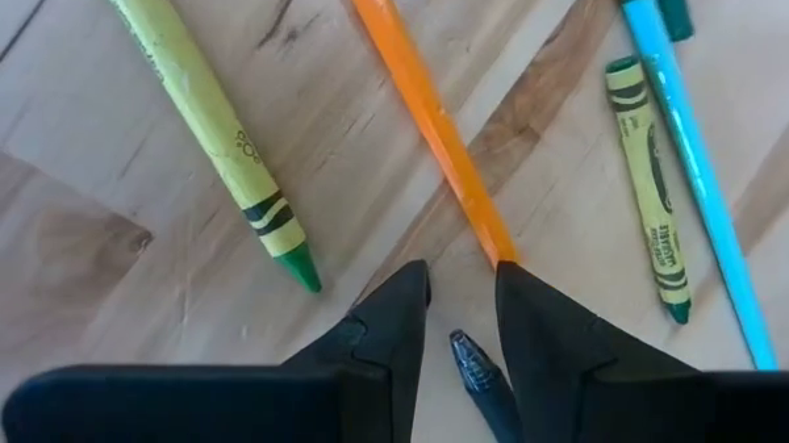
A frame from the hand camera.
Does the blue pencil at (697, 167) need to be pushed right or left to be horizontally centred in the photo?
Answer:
left
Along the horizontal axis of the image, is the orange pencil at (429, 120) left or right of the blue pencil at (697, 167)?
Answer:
left
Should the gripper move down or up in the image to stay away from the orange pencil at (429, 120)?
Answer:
down
